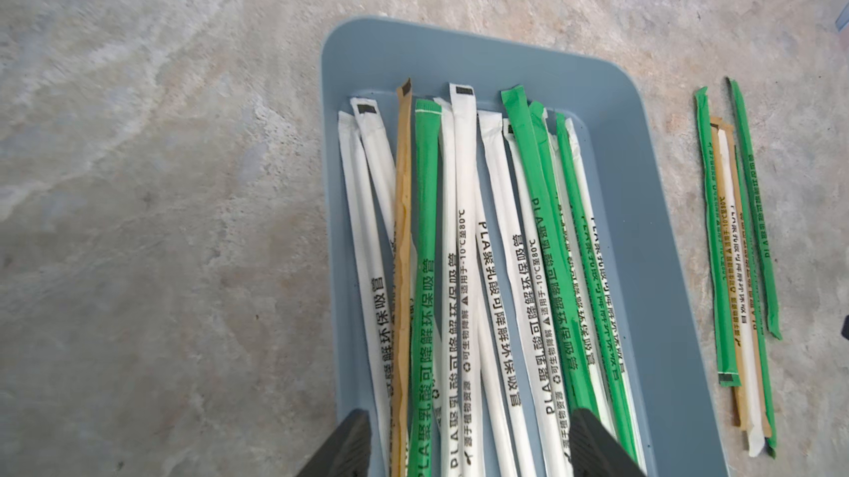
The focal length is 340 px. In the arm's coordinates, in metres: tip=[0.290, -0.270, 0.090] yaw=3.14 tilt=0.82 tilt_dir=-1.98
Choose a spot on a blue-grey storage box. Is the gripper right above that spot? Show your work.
Blue-grey storage box: at (647, 238)
Where the gripper would land: (423, 388)
Offset right in the picture ≈ 0.134 m
Offset up in the picture ≈ 0.072 m
Picture right, in the arm's axes = (cos(yaw), sin(yaw)) = (cos(3.14), sin(3.14)) = (-1.000, 0.002)
Picture up, in the arm's axes = (-sin(yaw), cos(yaw)) = (-0.002, -1.000)
Move = offset right × picture right + offset up × picture up = 0.134 × (-1.000, 0.002) + 0.072 × (-0.002, -1.000) = (-0.134, -0.072) m
Target = tip + move = (0.290, -0.270) + (-0.134, -0.072) = (0.156, -0.342) m
Length of the move = √((-0.134)² + (-0.072)²) = 0.152 m
Lined up (within 0.02 m)? 0.152 ≥ 0.02, so no
